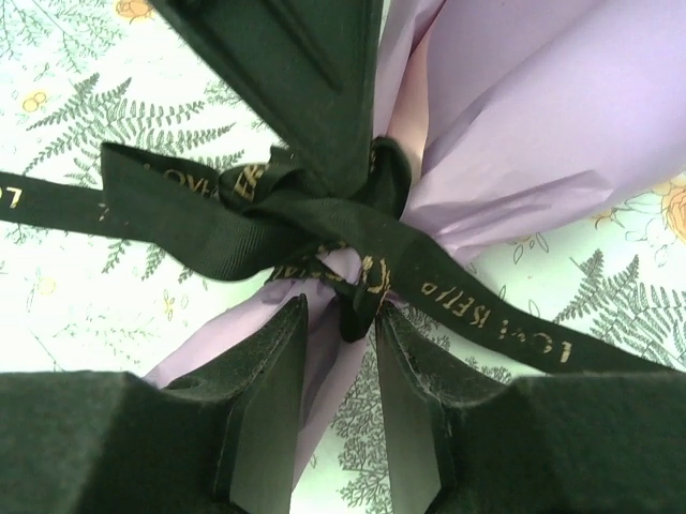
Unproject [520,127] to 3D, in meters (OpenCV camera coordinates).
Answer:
(0.064, -0.047, 0.154)

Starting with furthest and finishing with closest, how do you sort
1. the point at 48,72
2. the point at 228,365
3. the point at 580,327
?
the point at 48,72
the point at 580,327
the point at 228,365

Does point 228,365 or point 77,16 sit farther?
point 77,16

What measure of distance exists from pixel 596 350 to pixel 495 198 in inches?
3.82

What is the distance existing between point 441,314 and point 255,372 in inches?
4.20

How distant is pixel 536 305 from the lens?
20.2 cm

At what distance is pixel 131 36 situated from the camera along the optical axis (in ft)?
0.803

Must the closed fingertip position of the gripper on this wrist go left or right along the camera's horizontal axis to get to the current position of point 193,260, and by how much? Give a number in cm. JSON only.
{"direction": "left", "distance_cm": 5.2}

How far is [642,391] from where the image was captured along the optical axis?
0.034 meters

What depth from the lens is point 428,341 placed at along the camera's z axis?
0.338ft

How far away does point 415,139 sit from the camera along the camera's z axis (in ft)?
0.526

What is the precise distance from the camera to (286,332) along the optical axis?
10.8cm

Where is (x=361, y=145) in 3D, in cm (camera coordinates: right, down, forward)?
(0.5, -3.6, 13.7)

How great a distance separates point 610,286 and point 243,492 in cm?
20.3

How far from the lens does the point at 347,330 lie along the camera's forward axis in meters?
0.167

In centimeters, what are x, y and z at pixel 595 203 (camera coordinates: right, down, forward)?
(9.4, -1.9, 15.7)

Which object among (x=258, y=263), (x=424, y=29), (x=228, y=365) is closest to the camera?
(x=228, y=365)

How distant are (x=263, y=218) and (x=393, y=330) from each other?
0.063 meters

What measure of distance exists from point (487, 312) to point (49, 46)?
0.918ft

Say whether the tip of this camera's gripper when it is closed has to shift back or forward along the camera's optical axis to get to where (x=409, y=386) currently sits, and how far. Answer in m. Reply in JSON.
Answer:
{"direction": "back", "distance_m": 0.074}

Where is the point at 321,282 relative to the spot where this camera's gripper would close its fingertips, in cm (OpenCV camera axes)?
(-0.7, -0.9, 1.1)

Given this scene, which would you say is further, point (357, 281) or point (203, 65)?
point (203, 65)

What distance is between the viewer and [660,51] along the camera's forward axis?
0.495 feet

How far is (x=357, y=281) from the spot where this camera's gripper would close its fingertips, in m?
0.014

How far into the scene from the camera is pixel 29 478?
0.097 feet

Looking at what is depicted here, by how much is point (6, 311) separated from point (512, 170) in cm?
23.0

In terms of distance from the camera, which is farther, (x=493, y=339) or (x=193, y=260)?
(x=493, y=339)
